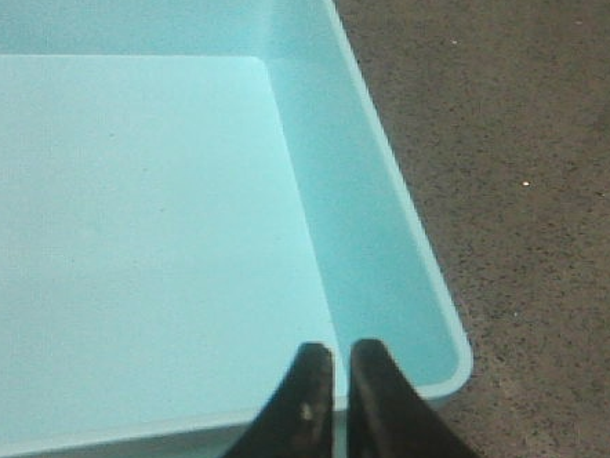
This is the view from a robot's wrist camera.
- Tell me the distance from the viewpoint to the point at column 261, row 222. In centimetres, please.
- 36.2 centimetres, roughly.
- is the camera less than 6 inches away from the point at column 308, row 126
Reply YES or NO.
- NO
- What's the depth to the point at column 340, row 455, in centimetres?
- Its depth is about 10.5 centimetres.
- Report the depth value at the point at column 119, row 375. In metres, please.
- Its depth is about 0.296 metres.
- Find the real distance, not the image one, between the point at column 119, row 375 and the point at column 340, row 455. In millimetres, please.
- Looks like 211 millimetres.
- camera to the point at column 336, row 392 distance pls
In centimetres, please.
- The depth is 9.5 centimetres.
